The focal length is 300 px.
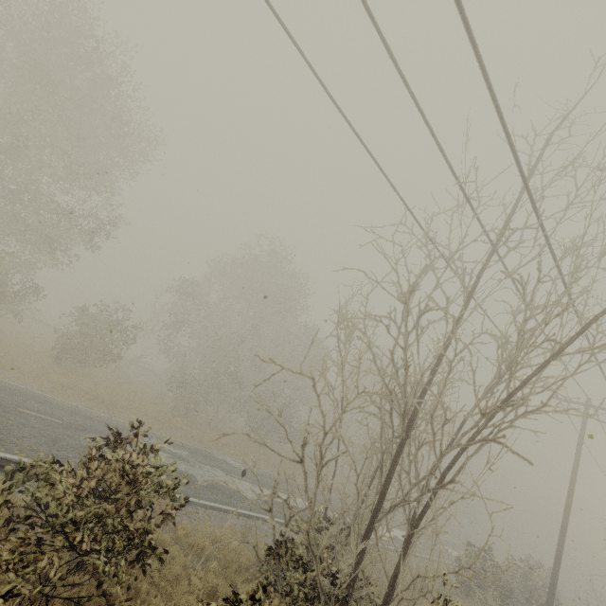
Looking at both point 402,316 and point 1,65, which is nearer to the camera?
point 402,316

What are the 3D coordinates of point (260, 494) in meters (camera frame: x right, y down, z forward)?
(-0.81, 3.70, 5.85)

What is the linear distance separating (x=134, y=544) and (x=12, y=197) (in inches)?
851

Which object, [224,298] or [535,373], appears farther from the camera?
[224,298]

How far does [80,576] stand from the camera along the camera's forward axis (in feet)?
19.0

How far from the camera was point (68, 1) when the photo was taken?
1462 centimetres

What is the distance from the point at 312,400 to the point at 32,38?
33.3 metres

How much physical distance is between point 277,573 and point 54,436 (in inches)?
371

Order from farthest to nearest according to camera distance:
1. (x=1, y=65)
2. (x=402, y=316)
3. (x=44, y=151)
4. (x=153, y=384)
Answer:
(x=153, y=384) → (x=44, y=151) → (x=1, y=65) → (x=402, y=316)

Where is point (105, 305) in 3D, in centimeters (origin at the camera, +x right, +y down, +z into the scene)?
(-1463, 18, 2245)

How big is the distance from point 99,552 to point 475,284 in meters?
9.55

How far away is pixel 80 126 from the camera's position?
1670 cm

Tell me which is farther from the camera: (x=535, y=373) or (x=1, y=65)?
(x=1, y=65)

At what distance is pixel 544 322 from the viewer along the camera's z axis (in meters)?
5.12

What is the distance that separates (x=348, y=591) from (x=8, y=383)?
53.3 ft

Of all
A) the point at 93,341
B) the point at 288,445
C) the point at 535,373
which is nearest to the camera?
the point at 535,373

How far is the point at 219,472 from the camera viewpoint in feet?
51.9

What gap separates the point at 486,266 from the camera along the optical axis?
8.00 m

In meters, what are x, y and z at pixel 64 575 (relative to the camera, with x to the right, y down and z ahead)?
(-3.80, 4.34, 4.84)

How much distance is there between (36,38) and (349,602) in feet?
82.7

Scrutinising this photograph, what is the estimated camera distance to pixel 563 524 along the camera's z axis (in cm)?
1450

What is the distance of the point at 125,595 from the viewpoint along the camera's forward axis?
6.29 metres
